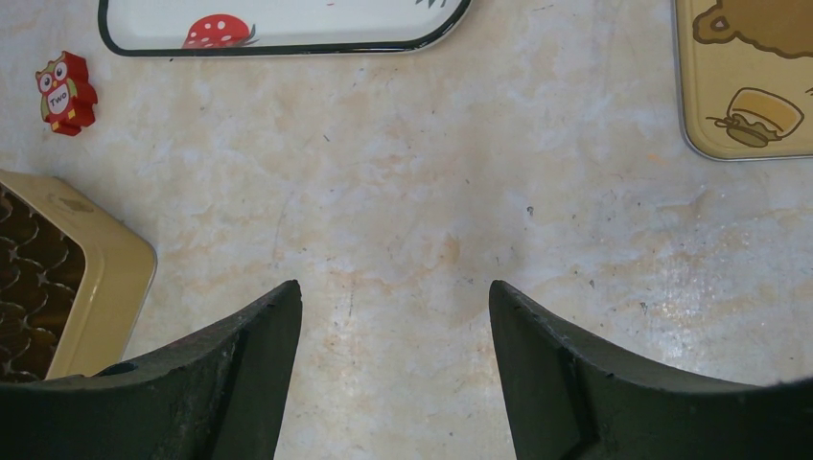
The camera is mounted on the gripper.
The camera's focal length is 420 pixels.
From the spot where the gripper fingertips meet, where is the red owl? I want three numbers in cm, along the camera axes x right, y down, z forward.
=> [-31.6, -15.3, 23.9]
